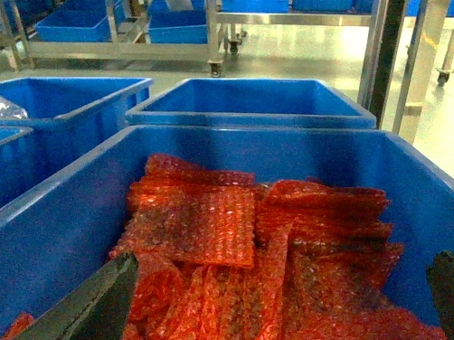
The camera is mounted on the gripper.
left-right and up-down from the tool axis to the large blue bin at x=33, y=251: left by 0.167 m and down by 0.108 m
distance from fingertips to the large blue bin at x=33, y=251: 0.235 m
